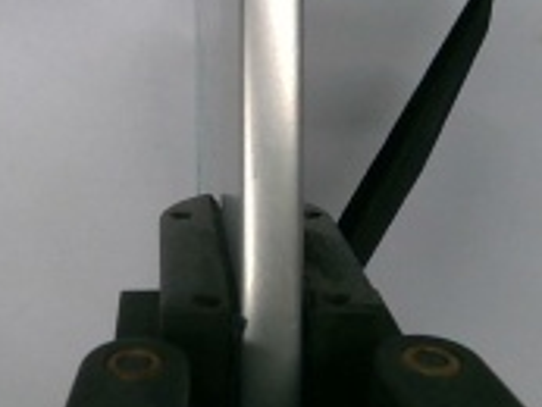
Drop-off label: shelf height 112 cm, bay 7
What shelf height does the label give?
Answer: The label gives a shelf height of 112 cm.
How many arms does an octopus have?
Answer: Eight
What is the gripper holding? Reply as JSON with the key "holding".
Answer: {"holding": "shiny metal strip"}
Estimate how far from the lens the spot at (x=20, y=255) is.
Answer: roughly 24.6 cm
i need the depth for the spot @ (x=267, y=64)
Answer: roughly 7.6 cm
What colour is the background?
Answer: Light grey
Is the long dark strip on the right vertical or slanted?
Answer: Slanted
